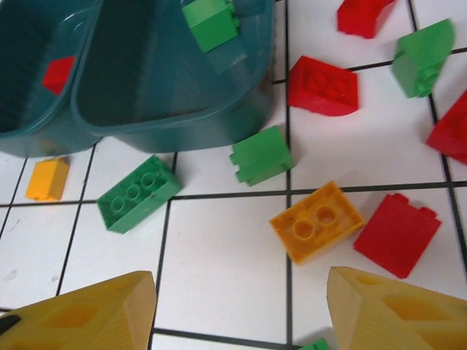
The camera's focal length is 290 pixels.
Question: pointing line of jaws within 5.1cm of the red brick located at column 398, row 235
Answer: nope

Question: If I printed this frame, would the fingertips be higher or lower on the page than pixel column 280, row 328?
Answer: higher

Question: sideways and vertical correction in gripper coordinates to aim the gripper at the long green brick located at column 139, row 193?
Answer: 7.7cm left, then 4.0cm down

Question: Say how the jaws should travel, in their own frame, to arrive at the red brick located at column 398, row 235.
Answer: 9.2cm right, then 3.0cm down, then 6.4cm forward

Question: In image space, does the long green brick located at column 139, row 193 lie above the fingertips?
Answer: yep

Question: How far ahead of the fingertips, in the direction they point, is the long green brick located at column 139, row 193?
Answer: about 13.1cm

